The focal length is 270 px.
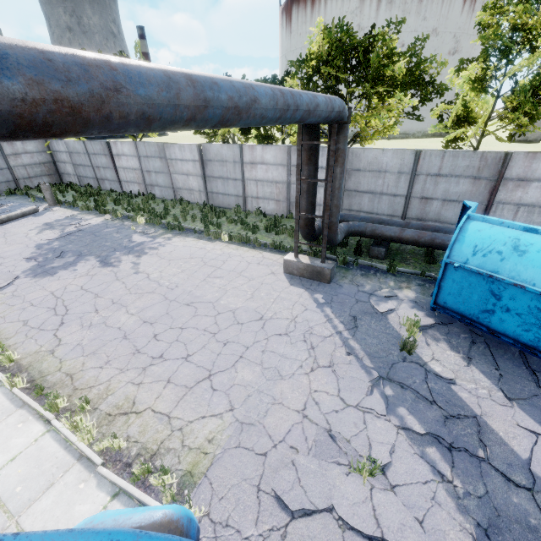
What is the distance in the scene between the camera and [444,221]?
38.1 ft

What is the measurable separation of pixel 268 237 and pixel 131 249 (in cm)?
612

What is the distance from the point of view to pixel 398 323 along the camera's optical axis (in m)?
7.35

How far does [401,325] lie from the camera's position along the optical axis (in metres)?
7.19

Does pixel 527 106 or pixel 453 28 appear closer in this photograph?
pixel 527 106

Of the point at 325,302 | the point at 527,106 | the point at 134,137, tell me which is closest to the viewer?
the point at 325,302

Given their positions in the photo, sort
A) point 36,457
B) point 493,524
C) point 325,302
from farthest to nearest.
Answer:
point 325,302
point 36,457
point 493,524

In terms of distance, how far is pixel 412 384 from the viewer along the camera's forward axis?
559cm

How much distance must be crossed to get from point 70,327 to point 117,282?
7.66 feet

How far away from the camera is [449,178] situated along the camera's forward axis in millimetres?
10797

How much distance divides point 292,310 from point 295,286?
1336 millimetres

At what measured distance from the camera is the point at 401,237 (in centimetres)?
985

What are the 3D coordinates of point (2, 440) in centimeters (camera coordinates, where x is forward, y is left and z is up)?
(481, 476, -303)

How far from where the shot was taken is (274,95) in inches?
160

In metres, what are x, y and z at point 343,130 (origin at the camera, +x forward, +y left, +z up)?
(7.58, -2.05, 3.92)

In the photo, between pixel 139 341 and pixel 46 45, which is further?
pixel 139 341

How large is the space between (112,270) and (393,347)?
9885 millimetres

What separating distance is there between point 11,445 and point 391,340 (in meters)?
7.94

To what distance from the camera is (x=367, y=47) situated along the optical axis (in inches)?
458

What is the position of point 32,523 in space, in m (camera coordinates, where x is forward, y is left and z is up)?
(3.81, 3.35, -3.56)

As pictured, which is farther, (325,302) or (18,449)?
(325,302)

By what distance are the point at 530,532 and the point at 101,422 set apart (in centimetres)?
686

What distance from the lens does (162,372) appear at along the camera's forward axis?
606 cm
